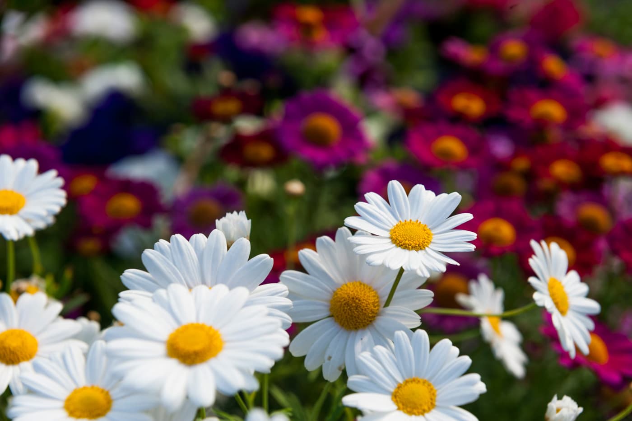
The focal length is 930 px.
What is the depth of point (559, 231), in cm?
31.8
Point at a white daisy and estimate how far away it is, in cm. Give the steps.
Position in the image: (193, 343)
Endpoints: (107, 347), (288, 339)
Apparent size = sqrt((288 - 107)**2 + (347 - 339)**2) = 181 px
True size ~ 3.7 cm
Depth = focal length * true size / apparent size = 930 * 3.7 / 181 = 19.0 cm
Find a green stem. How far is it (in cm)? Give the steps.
Position in the image: (478, 314)
Endpoints: (417, 311), (536, 306)
Apparent size = sqrt((536 - 417)**2 + (311 - 306)**2) = 119 px
True size ~ 3.0 cm
Depth = focal length * true size / apparent size = 930 * 3.0 / 119 = 23.4 cm
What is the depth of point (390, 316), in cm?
22.2
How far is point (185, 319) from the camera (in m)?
0.198
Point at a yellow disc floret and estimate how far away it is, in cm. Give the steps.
Position in the image: (194, 343)
Endpoints: (167, 347), (222, 340)
Apparent size = sqrt((222 - 167)**2 + (347 - 340)**2) = 55 px
True size ~ 1.2 cm
Depth = focal length * true size / apparent size = 930 * 1.2 / 55 = 20.3 cm
